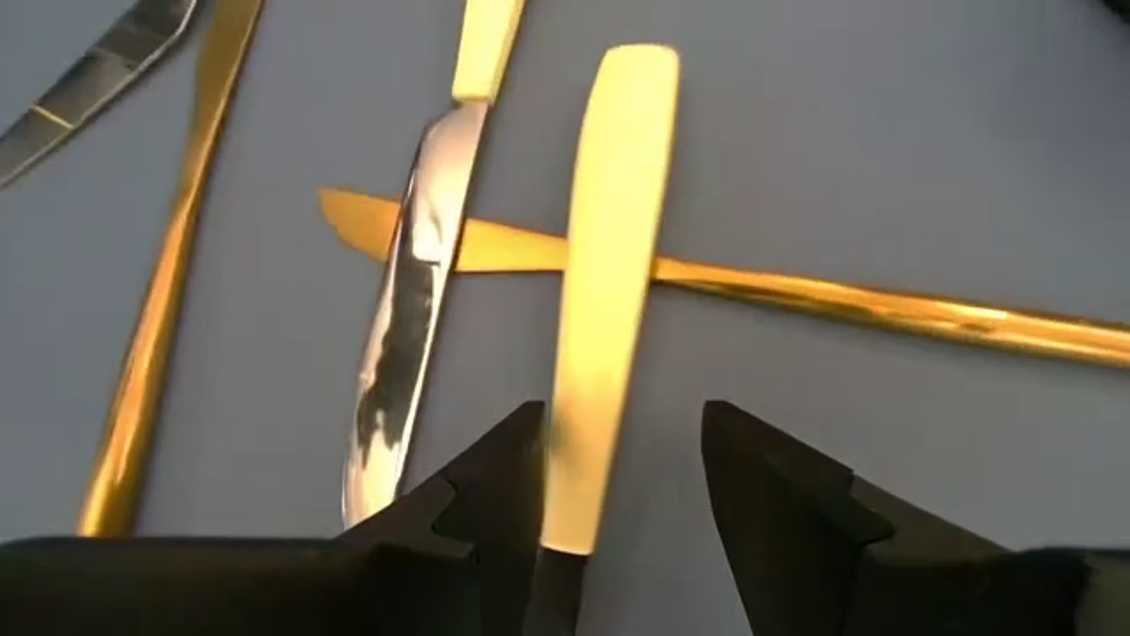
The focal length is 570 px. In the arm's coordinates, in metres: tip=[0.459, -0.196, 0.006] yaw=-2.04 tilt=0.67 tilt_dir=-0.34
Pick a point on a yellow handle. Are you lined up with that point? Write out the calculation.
Yellow handle: at (606, 265)
Where the gripper would land if lowered vertically: (622, 424)
Gap right in the image ≈ -0.002 m
Gap up in the image ≈ 0.028 m
Image right, in the arm's axes = (cos(yaw), sin(yaw)) = (cos(-2.04), sin(-2.04)) = (-0.452, -0.892)
Image up, in the arm's axes = (-sin(yaw), cos(yaw)) = (0.892, -0.452)
Move = gap right × image right + gap up × image up = -0.002 × (-0.452, -0.892) + 0.028 × (0.892, -0.452) = (0.026, -0.011) m
Goal = tip + move = (0.459, -0.196) + (0.026, -0.011) = (0.485, -0.207) m
Distance to move = √(0.026² + (-0.011)²) = 0.028 m
Lined up (within 0.02 m)? 0.028 ≥ 0.02, so no
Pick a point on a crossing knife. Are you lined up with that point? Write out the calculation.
Crossing knife: at (410, 310)
Where the gripper would land if lowered vertically: (622, 424)
Gap right in the image ≈ -0.046 m
Gap up in the image ≈ 0.026 m
Image right, in the arm's axes = (cos(yaw), sin(yaw)) = (cos(-2.04), sin(-2.04)) = (-0.452, -0.892)
Image up, in the arm's axes = (-sin(yaw), cos(yaw)) = (0.892, -0.452)
Move = gap right × image right + gap up × image up = -0.046 × (-0.452, -0.892) + 0.026 × (0.892, -0.452) = (0.044, 0.029) m
Goal = tip + move = (0.459, -0.196) + (0.044, 0.029) = (0.503, -0.167) m
Distance to move = √(0.044² + 0.029²) = 0.053 m
Lined up (within 0.02 m)? 0.053 ≥ 0.02, so no
